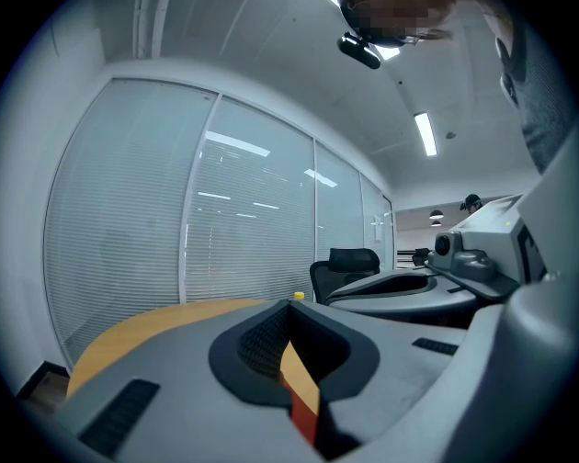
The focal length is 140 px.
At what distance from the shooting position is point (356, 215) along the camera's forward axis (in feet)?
6.205

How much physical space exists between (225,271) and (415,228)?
444.2 cm

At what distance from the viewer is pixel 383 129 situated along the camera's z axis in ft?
6.874

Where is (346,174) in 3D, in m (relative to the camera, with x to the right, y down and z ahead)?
(0.813, -0.830, 1.841)

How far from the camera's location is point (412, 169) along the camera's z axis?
271.5cm

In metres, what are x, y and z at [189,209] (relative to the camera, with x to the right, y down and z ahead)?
(-0.608, -0.134, 0.737)

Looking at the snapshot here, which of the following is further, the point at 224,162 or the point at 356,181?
the point at 356,181

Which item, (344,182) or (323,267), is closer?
(323,267)

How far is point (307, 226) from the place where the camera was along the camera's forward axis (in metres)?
1.304

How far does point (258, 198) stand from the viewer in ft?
3.372

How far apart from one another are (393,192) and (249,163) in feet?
12.386

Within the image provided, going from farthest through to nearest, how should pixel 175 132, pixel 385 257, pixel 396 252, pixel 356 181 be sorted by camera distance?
pixel 396 252 > pixel 385 257 > pixel 356 181 > pixel 175 132

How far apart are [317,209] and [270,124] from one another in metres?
0.970

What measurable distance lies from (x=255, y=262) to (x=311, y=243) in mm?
571

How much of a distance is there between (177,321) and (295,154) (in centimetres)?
154.3

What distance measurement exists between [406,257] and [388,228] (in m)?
1.006

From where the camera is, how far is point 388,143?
2414mm

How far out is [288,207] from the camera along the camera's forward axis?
1.186 m

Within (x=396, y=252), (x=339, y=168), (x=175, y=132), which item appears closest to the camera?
(x=175, y=132)

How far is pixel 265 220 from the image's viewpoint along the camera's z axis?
1.046 metres

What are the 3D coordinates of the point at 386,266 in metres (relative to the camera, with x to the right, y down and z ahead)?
(2.134, 0.775, 2.646)

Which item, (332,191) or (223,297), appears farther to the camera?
(332,191)

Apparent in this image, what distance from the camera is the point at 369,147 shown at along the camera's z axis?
8.376ft
